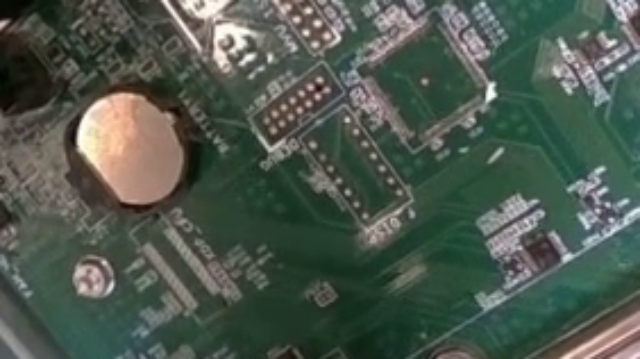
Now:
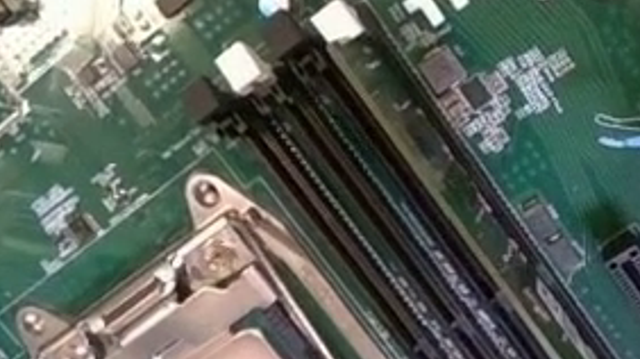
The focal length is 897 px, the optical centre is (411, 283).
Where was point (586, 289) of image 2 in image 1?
out of view
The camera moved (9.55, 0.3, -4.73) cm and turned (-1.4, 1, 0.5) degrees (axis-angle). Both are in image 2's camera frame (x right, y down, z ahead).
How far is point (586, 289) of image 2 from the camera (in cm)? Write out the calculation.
Same point in image 1: out of view, so can't triangulate
Depth by eye ≈ 19.4 cm
